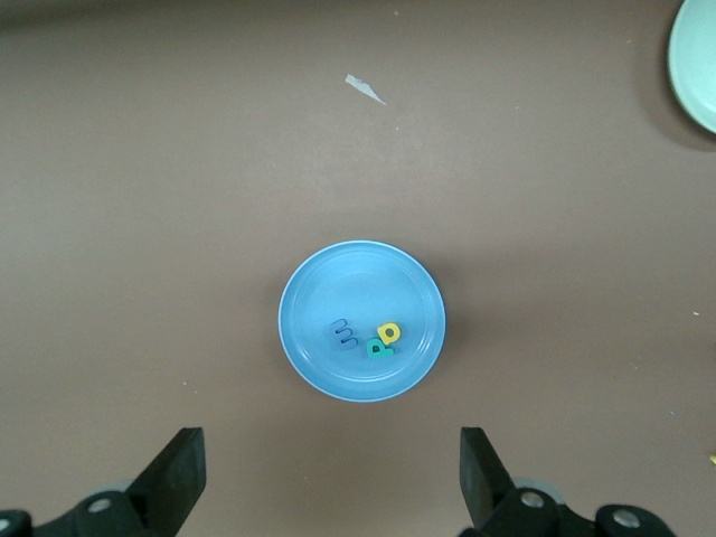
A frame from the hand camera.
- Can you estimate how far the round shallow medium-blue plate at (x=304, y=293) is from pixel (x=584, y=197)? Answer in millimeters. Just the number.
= 347
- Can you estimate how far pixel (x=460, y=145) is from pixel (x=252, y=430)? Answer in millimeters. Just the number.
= 441
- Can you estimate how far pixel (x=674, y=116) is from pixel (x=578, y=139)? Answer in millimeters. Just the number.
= 106
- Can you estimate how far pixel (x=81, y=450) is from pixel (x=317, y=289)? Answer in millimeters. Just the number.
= 398
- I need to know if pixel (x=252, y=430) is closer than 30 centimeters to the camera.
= nope
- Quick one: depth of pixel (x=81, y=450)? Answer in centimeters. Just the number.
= 58.2
